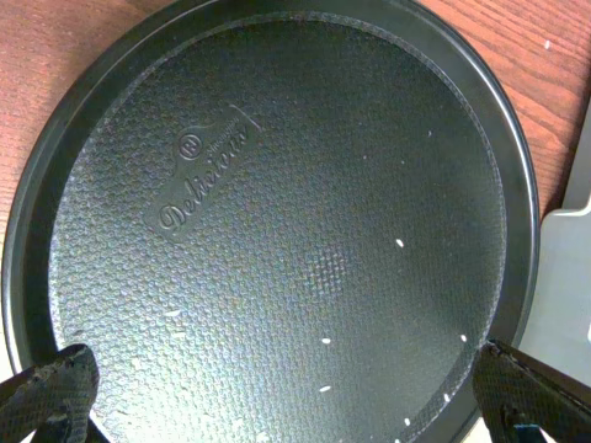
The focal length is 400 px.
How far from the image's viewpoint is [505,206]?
32.5 cm

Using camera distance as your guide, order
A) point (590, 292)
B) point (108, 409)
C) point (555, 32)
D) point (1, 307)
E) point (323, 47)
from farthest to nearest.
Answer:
point (555, 32) → point (590, 292) → point (323, 47) → point (108, 409) → point (1, 307)

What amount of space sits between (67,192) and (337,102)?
6.58 inches

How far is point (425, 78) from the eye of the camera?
0.283 metres

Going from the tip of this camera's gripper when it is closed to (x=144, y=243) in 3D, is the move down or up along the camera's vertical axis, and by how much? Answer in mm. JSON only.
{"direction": "up", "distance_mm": 22}

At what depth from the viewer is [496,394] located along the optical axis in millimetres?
87

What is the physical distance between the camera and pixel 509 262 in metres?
0.332

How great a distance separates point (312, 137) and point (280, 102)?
2.9cm

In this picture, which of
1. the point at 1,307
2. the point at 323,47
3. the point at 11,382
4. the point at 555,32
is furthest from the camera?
the point at 555,32

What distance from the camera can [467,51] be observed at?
274 mm

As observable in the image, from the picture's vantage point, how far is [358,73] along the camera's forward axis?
262 millimetres

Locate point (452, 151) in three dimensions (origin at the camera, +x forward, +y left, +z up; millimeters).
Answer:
(300, -117, 52)

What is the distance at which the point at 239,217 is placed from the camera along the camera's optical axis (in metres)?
0.240

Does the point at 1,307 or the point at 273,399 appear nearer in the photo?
the point at 1,307

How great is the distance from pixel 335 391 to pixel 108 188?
0.200 metres

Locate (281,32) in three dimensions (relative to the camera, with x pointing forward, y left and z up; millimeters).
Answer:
(238, 9, 113)

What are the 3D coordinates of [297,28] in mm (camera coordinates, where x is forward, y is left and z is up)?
(242, -1, 117)

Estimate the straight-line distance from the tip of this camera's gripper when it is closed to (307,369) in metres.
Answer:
0.187

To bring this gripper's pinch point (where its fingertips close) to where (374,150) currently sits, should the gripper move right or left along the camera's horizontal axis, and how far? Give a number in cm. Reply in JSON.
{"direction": "right", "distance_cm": 5.7}

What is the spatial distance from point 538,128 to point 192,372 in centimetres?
33.2

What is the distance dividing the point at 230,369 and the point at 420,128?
208 millimetres

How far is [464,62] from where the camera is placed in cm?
27.8

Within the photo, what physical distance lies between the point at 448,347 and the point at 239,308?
0.589ft

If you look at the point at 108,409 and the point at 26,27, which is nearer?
the point at 26,27

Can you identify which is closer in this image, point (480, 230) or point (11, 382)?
point (11, 382)

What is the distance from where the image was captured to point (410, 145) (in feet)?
0.934

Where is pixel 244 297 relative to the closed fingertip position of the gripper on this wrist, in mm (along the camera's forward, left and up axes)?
(152, 28, -13)
